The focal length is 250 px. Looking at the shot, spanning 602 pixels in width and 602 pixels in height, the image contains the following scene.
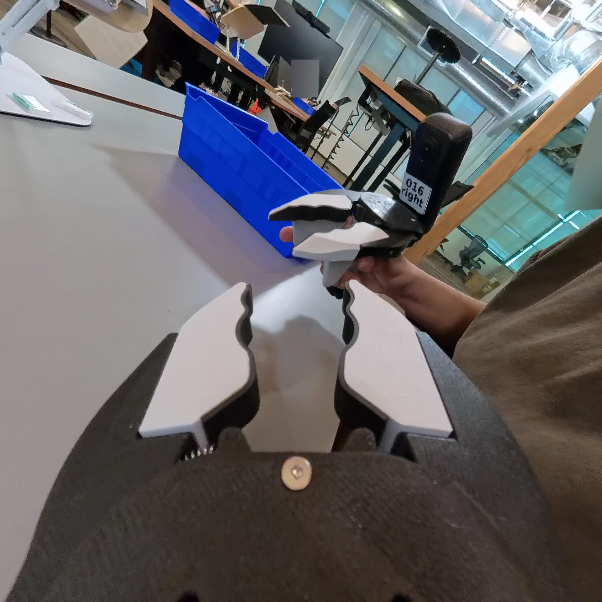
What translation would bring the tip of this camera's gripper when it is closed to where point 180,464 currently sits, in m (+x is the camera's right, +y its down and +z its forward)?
(-0.023, 0.042, -0.093)

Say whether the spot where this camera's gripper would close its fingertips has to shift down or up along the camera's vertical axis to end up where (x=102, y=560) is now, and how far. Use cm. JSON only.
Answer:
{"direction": "down", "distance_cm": 5.0}

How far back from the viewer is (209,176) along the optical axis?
16.30 inches

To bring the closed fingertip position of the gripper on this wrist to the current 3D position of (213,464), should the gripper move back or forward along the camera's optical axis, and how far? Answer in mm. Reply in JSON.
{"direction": "back", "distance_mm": 93}

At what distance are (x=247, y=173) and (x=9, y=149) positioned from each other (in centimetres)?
24.2

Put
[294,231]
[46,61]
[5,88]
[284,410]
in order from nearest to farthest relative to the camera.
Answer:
[284,410] → [294,231] → [5,88] → [46,61]

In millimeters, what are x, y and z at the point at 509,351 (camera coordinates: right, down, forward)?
(198, 47, 239)

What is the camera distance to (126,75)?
0.56 meters

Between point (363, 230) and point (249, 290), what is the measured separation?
14.5cm

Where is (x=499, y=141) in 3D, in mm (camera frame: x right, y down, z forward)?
(3615, -2901, 4604)

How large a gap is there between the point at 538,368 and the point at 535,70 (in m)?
5.55

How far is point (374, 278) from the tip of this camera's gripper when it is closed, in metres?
0.19

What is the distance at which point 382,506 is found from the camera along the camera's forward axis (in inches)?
1.79

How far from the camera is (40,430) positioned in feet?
0.42

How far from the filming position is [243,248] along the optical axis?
13.76 inches

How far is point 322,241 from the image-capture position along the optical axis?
8.05 inches

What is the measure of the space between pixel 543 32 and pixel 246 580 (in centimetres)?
506.0

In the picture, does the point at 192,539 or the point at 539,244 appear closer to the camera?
the point at 192,539

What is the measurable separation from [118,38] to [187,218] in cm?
266.6

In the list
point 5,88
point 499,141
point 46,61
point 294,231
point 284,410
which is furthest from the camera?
point 499,141

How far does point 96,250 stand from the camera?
21.7 centimetres

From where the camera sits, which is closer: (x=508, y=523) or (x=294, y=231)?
(x=508, y=523)

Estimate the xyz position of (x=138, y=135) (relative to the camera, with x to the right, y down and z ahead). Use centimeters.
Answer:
(-25.8, -26.2, 40.1)

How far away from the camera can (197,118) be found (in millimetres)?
383

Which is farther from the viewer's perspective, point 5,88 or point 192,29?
point 192,29

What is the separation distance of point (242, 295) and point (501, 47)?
5758mm

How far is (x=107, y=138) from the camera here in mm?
347
